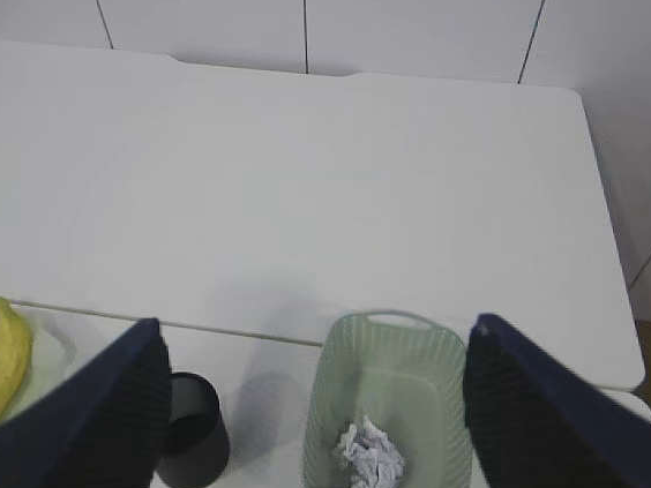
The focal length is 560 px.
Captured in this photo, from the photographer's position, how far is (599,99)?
1.04 m

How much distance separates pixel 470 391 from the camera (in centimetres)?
11.7

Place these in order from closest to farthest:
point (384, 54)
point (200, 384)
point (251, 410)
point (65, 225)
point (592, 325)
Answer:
point (200, 384) → point (251, 410) → point (592, 325) → point (65, 225) → point (384, 54)

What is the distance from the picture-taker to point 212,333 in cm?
72.0

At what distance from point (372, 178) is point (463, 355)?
375mm

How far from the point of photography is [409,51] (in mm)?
1034

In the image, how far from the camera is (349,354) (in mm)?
661

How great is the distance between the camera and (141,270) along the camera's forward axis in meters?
0.79

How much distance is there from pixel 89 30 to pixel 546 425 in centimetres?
125.4

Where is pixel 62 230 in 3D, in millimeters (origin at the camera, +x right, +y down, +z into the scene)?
(-389, -21, 840)

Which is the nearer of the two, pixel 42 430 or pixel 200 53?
pixel 42 430

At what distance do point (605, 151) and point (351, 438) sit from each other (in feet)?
2.81

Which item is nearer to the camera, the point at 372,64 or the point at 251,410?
the point at 251,410

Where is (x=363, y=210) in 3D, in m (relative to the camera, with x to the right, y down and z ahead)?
(0.057, -0.051, 0.854)

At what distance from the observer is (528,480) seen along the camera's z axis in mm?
92

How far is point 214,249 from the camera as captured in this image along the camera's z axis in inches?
31.94

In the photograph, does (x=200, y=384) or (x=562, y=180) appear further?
(x=562, y=180)

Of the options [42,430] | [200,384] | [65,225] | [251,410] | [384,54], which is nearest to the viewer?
[42,430]

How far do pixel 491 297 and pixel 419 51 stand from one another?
511 mm

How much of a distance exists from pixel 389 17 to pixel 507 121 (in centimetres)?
27.6

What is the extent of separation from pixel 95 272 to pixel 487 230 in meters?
0.56

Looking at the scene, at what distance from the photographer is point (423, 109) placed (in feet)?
3.32

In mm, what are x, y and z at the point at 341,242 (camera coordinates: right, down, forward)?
(22, -2, 813)
